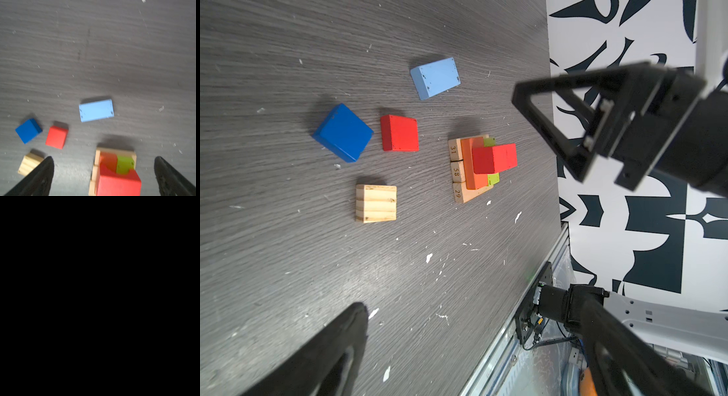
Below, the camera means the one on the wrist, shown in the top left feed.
Side offset from my fingertips to the tower @ column 117, row 183? Give it in cm.
=> About 1.8 centimeters to the right.
up or down in the cam view to aim at the tower @ column 117, row 183
=> It's down.
what's the forward distance to the tower @ column 117, row 183 from the fingertips along the gripper's axis
Give it in cm.
=> Looks like 2.7 centimeters.
